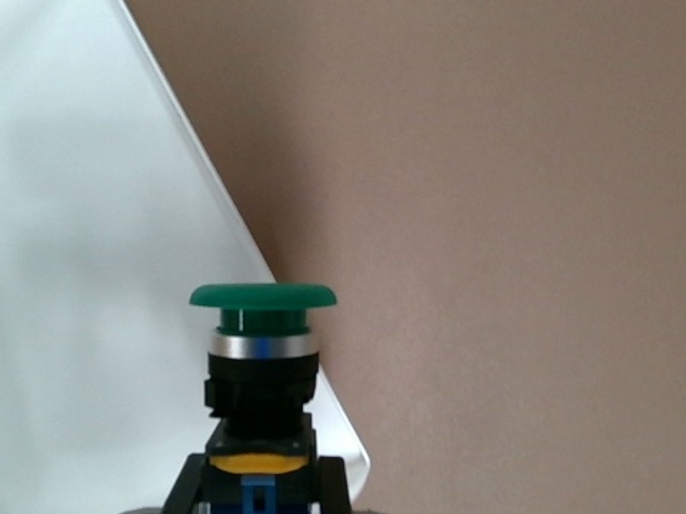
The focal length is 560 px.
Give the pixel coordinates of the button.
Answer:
(260, 373)

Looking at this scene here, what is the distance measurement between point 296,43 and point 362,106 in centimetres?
5.1

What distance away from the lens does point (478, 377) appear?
0.32m

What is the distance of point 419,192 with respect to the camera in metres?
0.32

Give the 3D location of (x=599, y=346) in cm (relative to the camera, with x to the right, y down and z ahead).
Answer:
(14.6, 5.1, 32.2)

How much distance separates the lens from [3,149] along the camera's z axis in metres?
0.24

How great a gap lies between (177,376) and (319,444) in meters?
0.07

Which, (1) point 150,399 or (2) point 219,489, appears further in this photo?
(1) point 150,399

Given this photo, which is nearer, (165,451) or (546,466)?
(165,451)

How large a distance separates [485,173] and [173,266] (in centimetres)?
17.9

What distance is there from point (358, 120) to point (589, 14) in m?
0.14

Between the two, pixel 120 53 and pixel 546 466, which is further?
pixel 546 466

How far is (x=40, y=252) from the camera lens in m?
0.25

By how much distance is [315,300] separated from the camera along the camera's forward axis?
13.4cm

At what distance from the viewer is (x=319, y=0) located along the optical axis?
0.32m

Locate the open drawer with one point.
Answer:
[3,271]

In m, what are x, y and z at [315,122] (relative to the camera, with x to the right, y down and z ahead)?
(-0.016, -0.075, 0.315)

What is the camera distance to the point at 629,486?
32.3 cm

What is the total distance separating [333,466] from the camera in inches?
5.77
